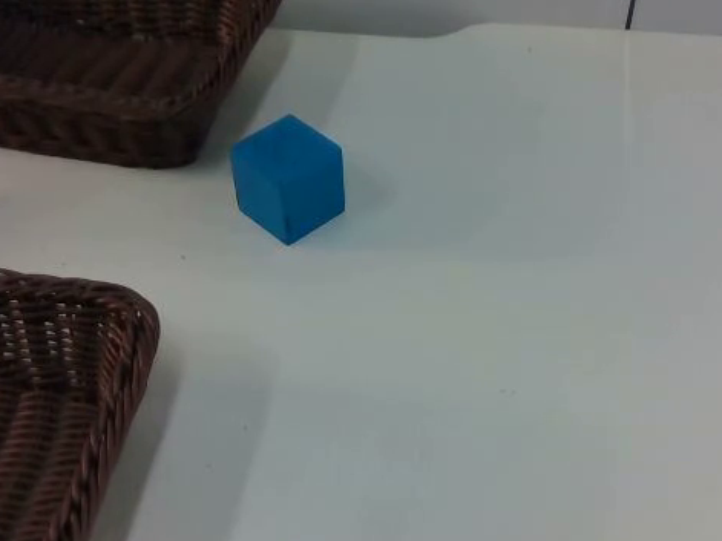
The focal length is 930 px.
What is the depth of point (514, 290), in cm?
54.4
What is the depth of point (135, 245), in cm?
57.5
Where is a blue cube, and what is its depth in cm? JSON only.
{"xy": [288, 175], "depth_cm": 54.0}
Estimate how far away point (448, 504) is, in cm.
44.9
